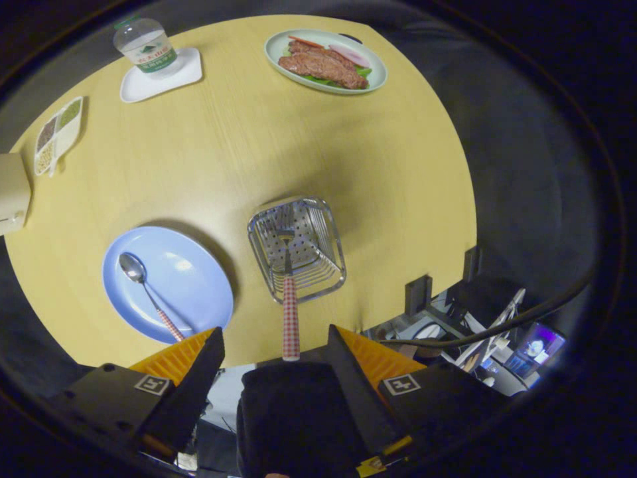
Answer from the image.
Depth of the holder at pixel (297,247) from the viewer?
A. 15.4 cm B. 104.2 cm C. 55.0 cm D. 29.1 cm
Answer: D
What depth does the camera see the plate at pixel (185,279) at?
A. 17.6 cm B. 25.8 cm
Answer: B
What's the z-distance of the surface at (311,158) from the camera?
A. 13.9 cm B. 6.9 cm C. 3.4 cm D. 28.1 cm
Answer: D
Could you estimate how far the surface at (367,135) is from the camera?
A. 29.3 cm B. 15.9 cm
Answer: A
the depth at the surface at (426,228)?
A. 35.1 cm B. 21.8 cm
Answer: A
